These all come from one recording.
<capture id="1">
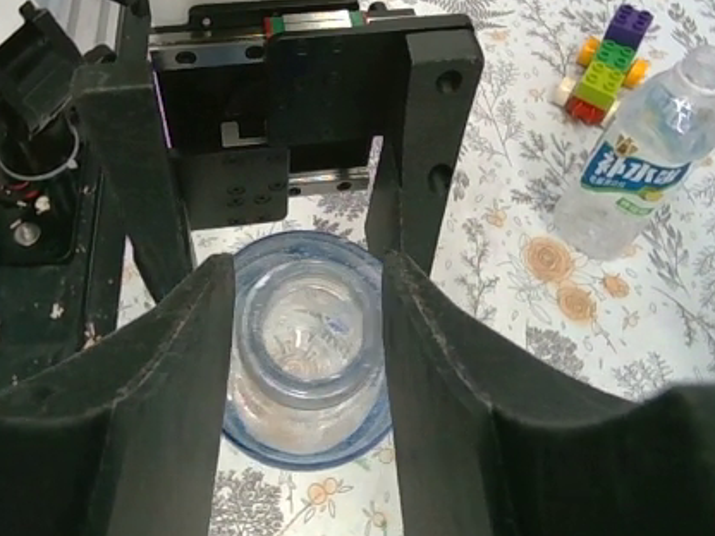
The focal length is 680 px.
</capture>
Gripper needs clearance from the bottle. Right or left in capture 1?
left

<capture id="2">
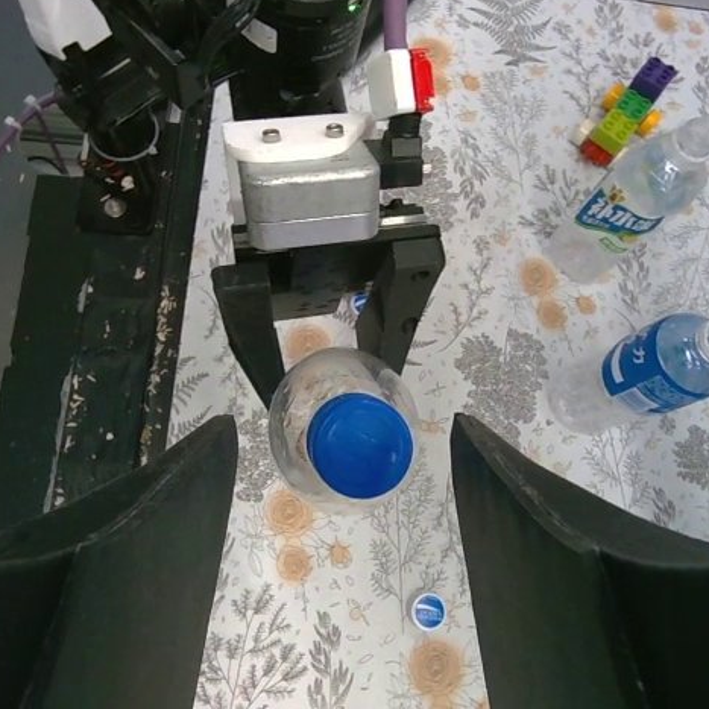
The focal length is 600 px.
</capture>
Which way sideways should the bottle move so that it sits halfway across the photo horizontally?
left

